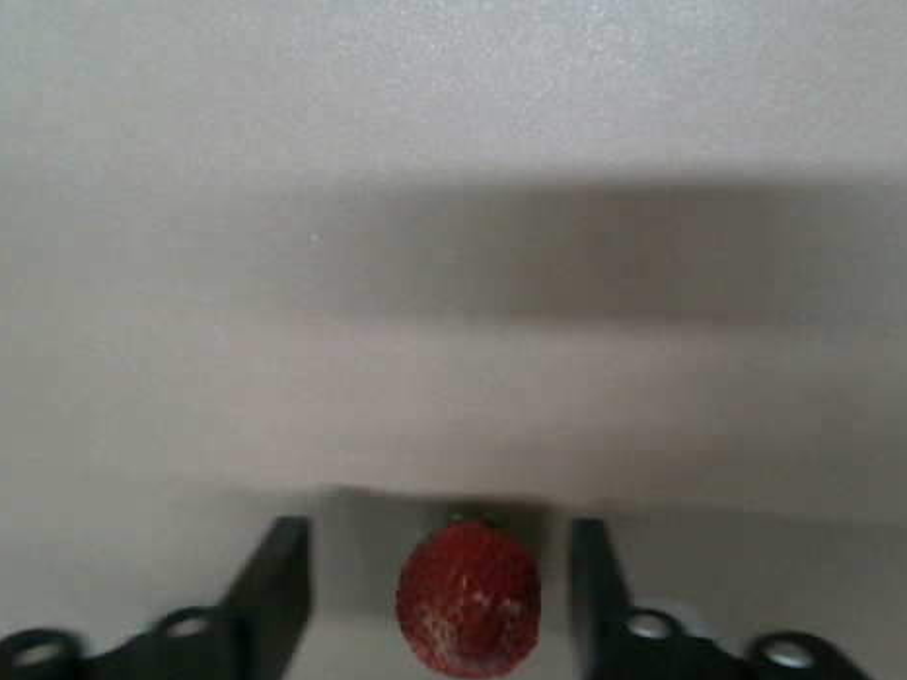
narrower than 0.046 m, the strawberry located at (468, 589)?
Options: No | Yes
Yes

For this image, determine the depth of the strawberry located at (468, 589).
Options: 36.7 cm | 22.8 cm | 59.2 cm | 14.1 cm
14.1 cm

